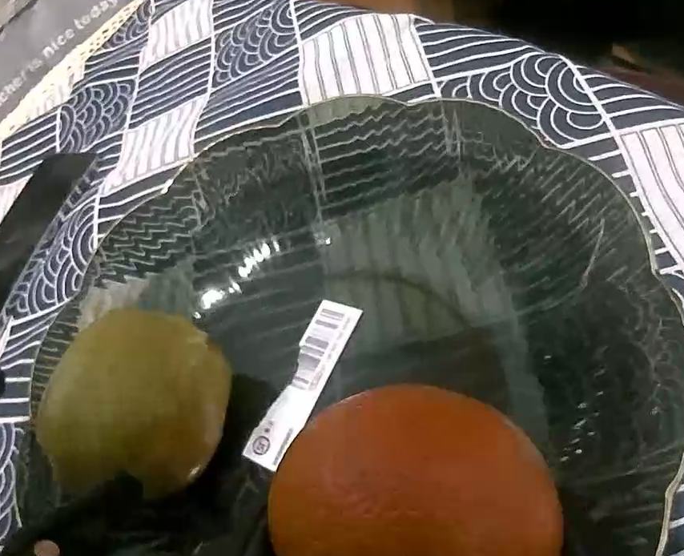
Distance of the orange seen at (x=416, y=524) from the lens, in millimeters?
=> About 71 millimeters.
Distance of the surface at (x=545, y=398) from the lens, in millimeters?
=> About 156 millimeters.
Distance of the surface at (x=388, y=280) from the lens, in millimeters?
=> About 209 millimeters.
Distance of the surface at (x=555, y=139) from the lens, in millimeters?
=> About 207 millimeters.
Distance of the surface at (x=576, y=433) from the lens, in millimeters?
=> About 143 millimeters.
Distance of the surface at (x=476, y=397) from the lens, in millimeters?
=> About 169 millimeters.
